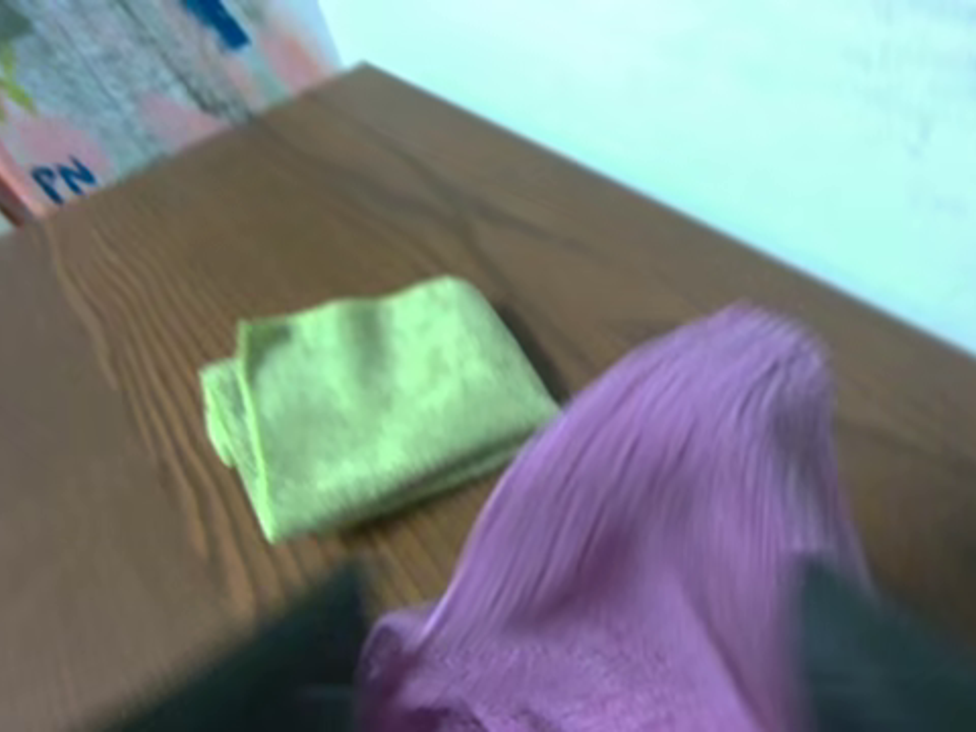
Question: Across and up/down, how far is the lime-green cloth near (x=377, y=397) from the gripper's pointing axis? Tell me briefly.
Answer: Go 9.9 cm to the left and 8.2 cm down.

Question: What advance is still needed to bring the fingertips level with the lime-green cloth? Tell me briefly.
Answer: I'd say 22.1 cm.

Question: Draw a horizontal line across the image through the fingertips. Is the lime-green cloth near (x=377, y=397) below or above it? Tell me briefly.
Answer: The lime-green cloth near (x=377, y=397) appears above the fingertips in the image.

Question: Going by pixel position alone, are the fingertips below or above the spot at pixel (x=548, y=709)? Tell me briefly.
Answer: In the camera image, the fingertips are above the spot at pixel (x=548, y=709).

